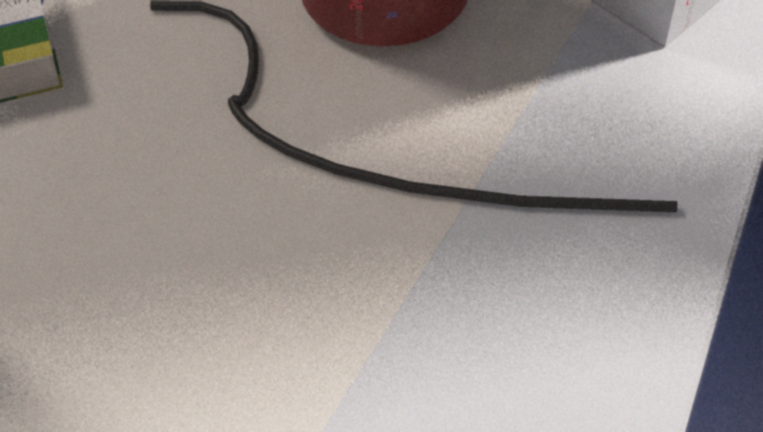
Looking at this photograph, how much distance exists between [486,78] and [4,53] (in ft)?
0.637

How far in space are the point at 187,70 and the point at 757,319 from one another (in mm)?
796

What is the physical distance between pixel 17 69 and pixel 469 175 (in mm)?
186

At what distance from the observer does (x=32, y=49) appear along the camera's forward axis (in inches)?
19.94

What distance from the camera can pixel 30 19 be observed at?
1.694ft

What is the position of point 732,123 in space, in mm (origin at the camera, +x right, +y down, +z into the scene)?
(140, -37, 503)

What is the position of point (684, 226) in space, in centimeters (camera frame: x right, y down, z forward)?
(11.3, 0.4, 47.5)

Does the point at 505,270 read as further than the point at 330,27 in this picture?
No

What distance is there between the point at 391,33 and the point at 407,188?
0.239 ft

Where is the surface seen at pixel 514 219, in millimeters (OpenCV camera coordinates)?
(50, 1, 478)

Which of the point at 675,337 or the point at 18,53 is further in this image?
the point at 18,53

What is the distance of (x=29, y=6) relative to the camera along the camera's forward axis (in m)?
0.521

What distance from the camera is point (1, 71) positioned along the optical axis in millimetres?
506

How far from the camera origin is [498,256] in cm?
46.8

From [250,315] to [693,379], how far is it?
15.7 centimetres

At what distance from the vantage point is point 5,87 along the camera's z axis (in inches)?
20.22

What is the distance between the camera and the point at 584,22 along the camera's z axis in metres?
0.538

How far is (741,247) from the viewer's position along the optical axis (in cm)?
122.5

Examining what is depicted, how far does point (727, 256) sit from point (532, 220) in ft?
0.238

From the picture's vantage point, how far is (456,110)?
510mm
